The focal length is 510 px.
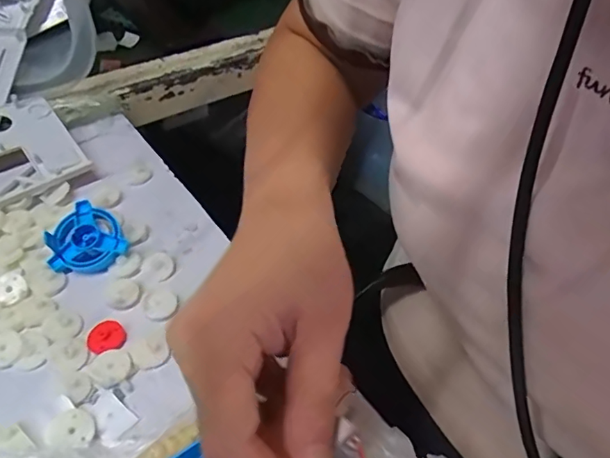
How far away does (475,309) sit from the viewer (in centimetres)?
24.9

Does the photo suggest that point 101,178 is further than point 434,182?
Yes

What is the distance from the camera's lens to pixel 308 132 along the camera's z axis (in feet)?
0.998

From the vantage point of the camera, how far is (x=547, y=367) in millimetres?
226

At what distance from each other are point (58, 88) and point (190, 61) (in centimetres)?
14.0

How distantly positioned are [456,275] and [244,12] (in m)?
0.629

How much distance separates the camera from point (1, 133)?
17.75 inches

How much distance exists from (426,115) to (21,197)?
324mm

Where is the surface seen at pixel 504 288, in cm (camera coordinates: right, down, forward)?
(9.0, 2.7, 22.9)

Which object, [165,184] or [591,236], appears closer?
[591,236]

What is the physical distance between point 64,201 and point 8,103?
131mm

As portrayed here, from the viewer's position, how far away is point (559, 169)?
0.211 metres

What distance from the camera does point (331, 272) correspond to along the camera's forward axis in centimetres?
22.0

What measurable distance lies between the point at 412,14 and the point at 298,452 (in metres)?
0.217

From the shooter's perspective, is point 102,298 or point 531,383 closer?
point 531,383

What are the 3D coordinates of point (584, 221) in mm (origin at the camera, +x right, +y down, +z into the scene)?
(112, -3, 204)

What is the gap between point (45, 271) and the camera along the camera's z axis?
1.188ft

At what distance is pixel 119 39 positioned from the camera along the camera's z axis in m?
0.630

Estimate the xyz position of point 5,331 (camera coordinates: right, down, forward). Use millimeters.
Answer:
(-193, 66, 327)

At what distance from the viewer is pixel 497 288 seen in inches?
9.16

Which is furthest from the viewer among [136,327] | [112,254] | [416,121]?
[112,254]

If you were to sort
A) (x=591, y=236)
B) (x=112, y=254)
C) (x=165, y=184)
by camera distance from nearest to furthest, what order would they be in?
(x=591, y=236), (x=112, y=254), (x=165, y=184)

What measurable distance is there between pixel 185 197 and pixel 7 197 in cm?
13.9
